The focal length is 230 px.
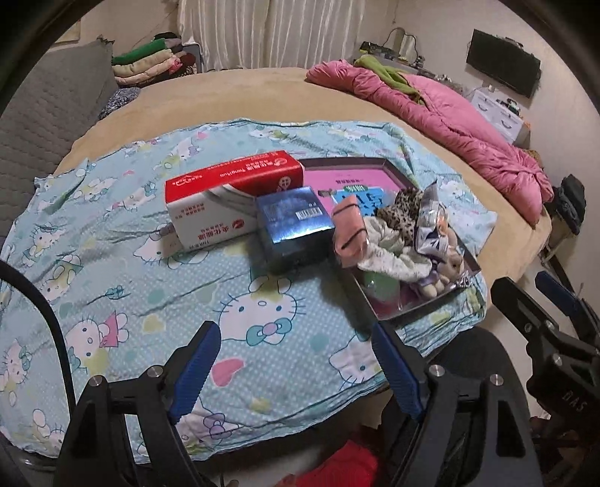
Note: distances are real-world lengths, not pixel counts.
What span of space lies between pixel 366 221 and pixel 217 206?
0.18 meters

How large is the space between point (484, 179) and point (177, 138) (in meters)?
0.95

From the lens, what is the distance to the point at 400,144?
1.796ft

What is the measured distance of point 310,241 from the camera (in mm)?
251

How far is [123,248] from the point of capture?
27.5cm

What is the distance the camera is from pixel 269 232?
0.24 meters

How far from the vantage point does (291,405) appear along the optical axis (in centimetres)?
19.9

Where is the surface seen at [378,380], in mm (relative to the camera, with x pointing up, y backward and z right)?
(-135, -226, 92)

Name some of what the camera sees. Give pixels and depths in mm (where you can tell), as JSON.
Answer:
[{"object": "beige plush toy", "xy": [450, 266], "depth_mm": 251}, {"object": "dark blue box", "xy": [296, 228], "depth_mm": 242}, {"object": "pink striped cloth", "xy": [349, 228], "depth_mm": 246}, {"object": "red-and-white tissue box", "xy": [233, 194], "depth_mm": 255}, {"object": "shallow dark tray", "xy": [398, 168]}, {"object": "Hello Kitty cloth", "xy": [113, 262], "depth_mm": 257}]

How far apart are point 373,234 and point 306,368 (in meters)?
0.17

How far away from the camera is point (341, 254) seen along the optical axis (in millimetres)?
242

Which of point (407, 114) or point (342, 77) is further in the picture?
point (342, 77)

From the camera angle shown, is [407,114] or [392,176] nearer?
[392,176]

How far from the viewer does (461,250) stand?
298 mm

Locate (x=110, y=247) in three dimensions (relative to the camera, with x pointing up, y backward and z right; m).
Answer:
(0.023, -0.271, -0.290)

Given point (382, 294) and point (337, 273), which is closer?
point (382, 294)

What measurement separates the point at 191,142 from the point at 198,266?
14.61 inches

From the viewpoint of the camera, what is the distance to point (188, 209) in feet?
0.78
